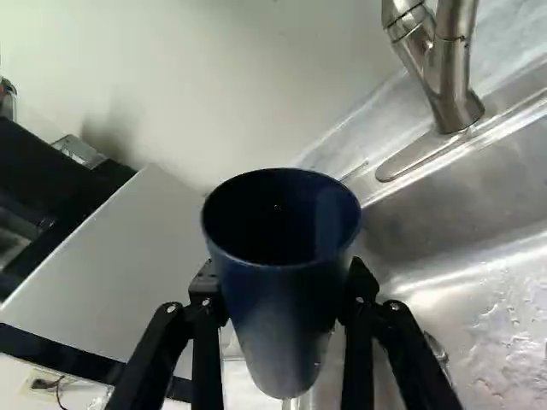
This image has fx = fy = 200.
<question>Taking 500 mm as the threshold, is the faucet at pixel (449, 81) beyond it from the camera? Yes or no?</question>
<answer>No.</answer>
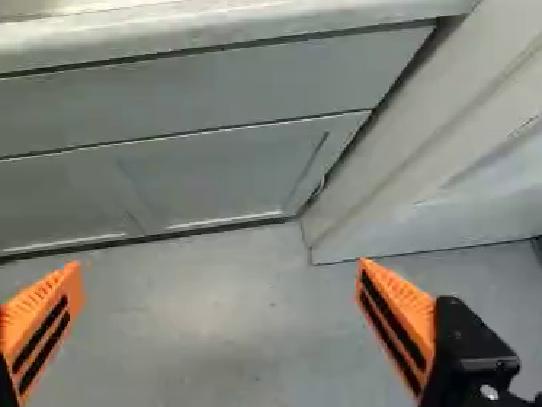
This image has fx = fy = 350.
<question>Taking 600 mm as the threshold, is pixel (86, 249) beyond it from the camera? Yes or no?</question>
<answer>Yes.</answer>
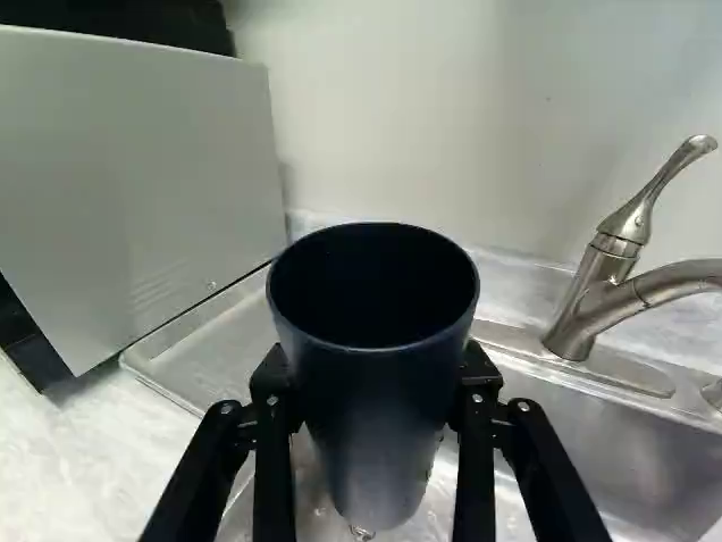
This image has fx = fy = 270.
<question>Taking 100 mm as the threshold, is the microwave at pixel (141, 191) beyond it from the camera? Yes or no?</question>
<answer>Yes.</answer>
